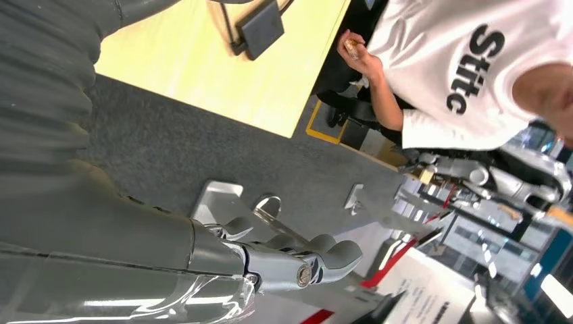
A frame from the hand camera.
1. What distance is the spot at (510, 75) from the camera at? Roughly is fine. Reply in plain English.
Along the camera's viewing axis, the spot at (510, 75) is 32 in out.
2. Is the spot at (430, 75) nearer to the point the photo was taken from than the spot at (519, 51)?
no
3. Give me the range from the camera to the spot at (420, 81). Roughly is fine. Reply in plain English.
By my estimate, the spot at (420, 81) is 37 in from the camera.
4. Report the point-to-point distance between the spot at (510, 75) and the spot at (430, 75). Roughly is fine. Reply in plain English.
distance from the spot at (510, 75) to the spot at (430, 75) is roughly 8 in
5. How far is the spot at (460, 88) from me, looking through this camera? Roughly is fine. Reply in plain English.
The spot at (460, 88) sits 35 in from the camera.
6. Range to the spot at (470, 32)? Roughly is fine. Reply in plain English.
The range from the camera to the spot at (470, 32) is 33 in.
